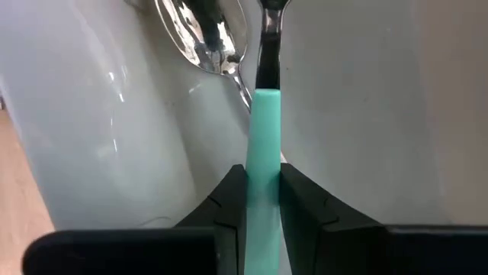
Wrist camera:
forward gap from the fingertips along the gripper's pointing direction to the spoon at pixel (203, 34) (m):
0.03
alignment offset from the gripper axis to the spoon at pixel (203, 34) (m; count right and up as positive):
[-0.03, 0.06]
